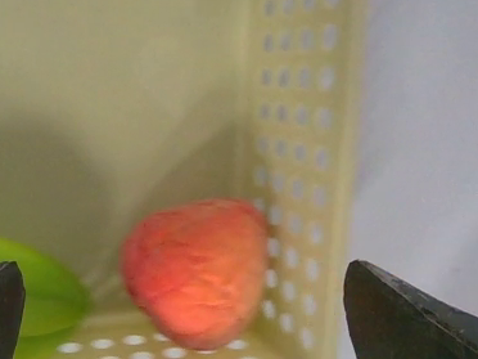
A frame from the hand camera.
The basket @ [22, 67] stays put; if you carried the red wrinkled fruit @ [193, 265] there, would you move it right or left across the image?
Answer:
left
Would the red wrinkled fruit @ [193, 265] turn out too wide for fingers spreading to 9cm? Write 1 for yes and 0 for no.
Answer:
0
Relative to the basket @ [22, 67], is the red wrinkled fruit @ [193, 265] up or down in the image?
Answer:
down
